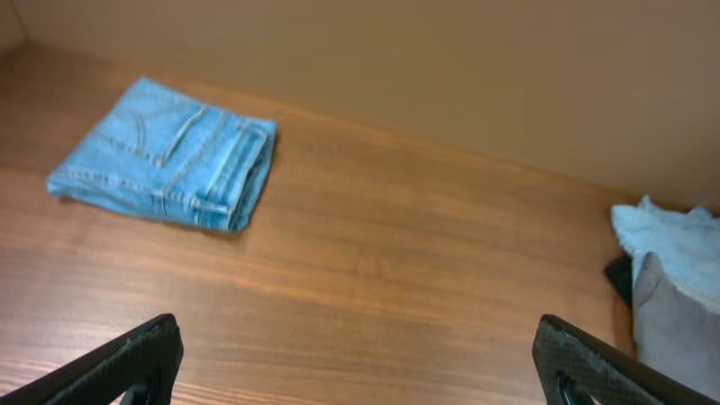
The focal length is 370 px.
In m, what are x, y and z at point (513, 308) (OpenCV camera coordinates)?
(0.238, 0.165, 0.568)

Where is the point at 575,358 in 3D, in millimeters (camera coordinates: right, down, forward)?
(46, 33, 77)

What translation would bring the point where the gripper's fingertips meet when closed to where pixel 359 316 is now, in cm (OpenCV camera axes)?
(-0.2, 12.0, 40.2)

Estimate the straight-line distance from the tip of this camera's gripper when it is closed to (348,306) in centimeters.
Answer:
41.9

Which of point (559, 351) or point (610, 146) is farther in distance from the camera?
point (610, 146)

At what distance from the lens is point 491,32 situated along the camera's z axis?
0.563 m

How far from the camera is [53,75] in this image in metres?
0.604

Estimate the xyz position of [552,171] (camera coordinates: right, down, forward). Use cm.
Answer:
(41.9, -7.0, 79.5)

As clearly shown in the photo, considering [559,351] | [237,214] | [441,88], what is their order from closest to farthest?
[559,351] → [237,214] → [441,88]

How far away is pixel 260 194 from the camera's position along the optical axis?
1.875 feet

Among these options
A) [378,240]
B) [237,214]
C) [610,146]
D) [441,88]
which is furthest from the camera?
[610,146]

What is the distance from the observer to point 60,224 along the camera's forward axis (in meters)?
0.464

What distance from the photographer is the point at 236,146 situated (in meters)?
0.551

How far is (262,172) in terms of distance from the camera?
0.580 meters

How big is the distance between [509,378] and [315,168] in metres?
0.435

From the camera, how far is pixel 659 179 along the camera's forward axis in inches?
30.91

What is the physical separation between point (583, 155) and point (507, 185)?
175 mm

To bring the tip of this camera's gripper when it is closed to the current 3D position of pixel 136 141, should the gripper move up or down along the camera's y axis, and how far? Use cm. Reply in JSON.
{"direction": "up", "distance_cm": 12.1}

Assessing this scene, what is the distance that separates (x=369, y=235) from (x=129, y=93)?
432 millimetres

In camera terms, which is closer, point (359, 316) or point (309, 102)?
point (359, 316)

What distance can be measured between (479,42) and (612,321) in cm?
51.0

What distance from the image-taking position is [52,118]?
554 mm

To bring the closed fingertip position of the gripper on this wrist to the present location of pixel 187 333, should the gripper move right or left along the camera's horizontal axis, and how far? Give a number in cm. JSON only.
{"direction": "left", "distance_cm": 20.5}

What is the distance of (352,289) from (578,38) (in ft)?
1.693

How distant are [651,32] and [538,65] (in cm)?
15.7

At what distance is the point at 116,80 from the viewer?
0.633m
